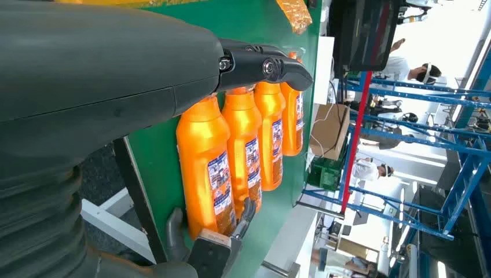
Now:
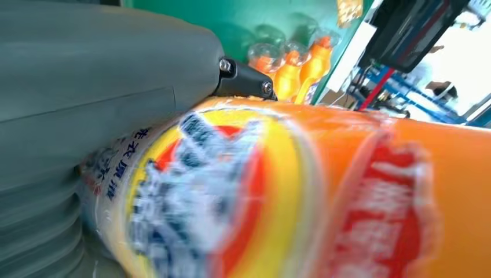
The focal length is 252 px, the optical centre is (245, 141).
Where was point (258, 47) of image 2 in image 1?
hidden
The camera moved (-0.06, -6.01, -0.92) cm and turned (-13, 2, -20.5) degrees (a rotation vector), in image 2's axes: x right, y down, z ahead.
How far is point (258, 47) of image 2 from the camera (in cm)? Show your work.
Match in image 1: hidden, so can't triangulate
Estimated depth ≈ 41.0 cm
